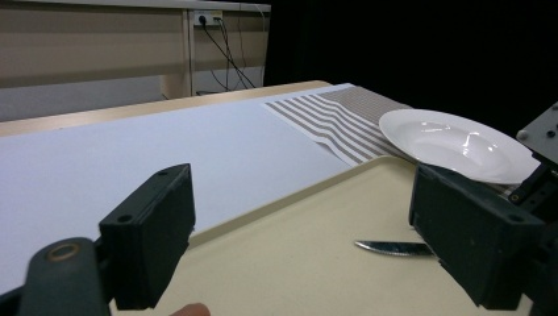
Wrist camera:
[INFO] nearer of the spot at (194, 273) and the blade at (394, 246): spot at (194, 273)
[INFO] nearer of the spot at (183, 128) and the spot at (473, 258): spot at (473, 258)
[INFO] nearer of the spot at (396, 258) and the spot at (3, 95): spot at (396, 258)
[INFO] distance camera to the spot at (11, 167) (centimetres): 32
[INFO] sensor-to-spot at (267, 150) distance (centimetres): 41
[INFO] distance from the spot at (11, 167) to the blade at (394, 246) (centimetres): 42
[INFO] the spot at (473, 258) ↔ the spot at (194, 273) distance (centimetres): 21
